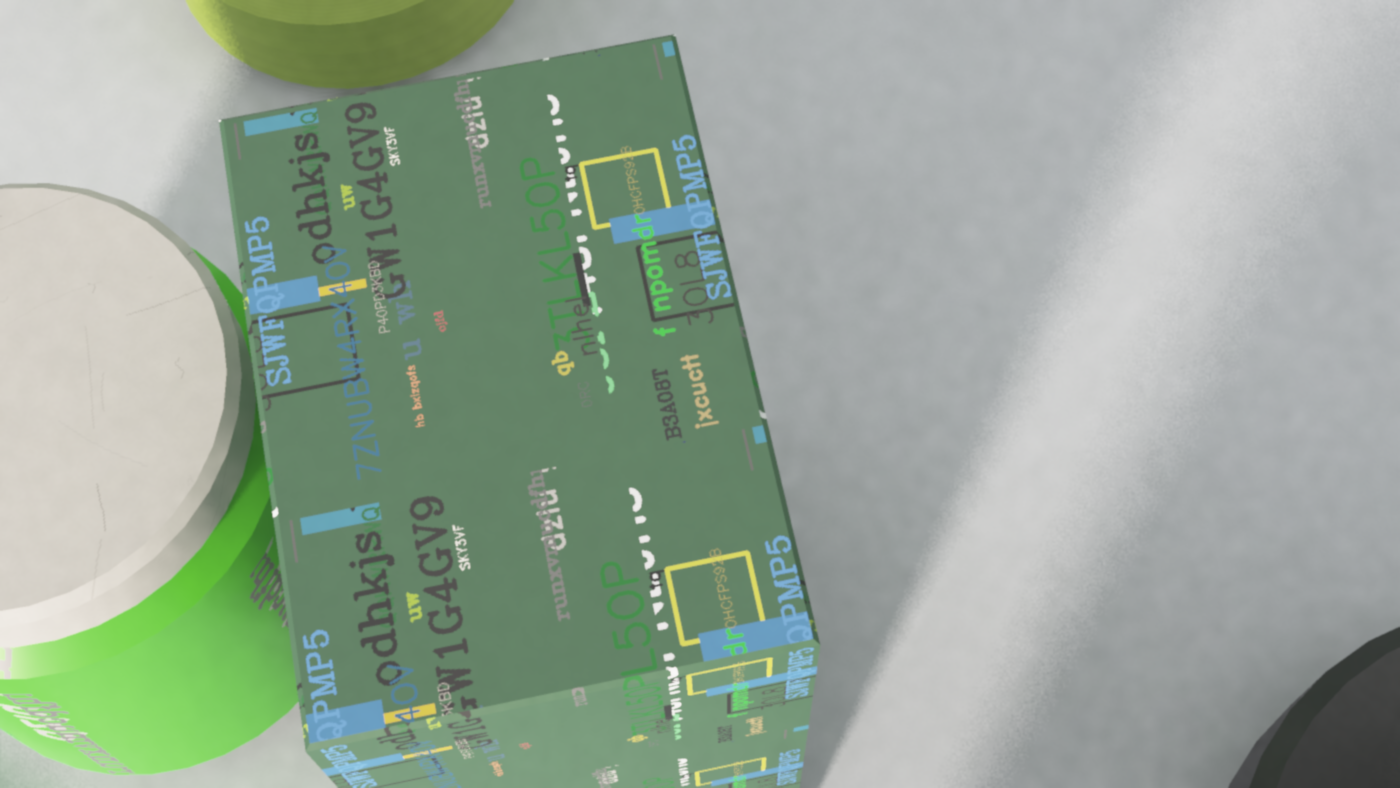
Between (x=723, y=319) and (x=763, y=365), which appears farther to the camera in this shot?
(x=763, y=365)

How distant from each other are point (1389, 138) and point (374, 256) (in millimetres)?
273

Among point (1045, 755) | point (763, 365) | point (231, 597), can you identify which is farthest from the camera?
point (763, 365)

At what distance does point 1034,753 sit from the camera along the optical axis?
417 mm

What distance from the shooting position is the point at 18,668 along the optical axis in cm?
33.9

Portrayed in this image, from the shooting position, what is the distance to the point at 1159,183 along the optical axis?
1.525 feet

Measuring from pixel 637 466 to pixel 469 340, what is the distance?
3.0cm

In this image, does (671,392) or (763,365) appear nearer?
(671,392)

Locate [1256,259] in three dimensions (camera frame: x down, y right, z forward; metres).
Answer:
(-0.030, 0.123, 0.457)

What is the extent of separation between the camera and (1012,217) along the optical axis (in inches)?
18.20

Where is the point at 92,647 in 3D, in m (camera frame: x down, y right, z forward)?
(0.042, -0.100, 0.340)

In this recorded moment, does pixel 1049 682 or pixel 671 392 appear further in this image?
pixel 1049 682

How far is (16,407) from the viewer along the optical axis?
0.337m

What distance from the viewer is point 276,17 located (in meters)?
0.448

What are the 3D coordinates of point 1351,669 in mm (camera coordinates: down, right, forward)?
(52, 123, 388)

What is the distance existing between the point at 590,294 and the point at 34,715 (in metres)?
0.147

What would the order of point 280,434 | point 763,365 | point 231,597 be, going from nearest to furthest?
point 280,434, point 231,597, point 763,365

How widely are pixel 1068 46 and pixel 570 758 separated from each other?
24.7cm

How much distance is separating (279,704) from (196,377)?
0.315ft

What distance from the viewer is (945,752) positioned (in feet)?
1.369

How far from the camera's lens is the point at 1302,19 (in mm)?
480

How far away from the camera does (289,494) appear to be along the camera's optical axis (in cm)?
27.6

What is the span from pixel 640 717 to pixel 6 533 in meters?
0.114
